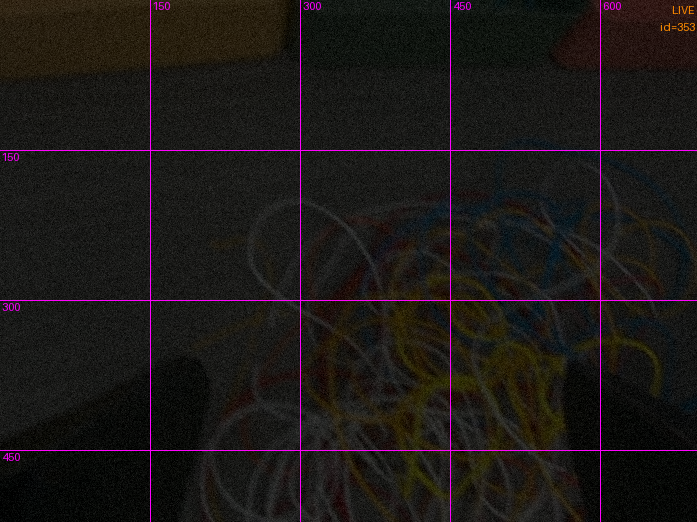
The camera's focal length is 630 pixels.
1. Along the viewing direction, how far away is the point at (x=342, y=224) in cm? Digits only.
36.5
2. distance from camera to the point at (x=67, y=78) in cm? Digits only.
37.5
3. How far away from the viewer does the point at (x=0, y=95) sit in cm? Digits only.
36.6
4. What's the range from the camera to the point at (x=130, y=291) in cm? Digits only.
34.9
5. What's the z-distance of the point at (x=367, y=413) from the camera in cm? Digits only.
31.2
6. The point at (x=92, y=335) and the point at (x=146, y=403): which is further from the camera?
point at (x=92, y=335)
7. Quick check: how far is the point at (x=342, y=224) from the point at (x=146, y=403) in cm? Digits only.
25.6
